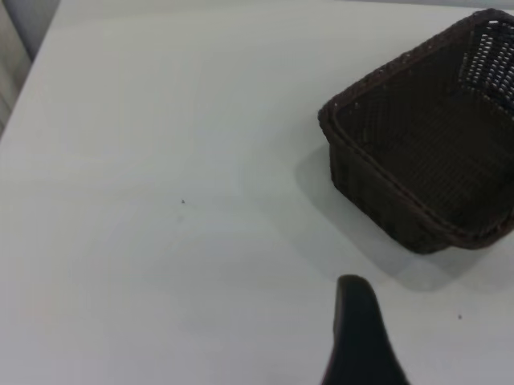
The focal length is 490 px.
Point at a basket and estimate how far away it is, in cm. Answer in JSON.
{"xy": [420, 132], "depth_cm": 57.3}
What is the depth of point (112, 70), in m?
0.625
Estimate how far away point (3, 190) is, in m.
0.518
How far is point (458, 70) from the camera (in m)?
0.590
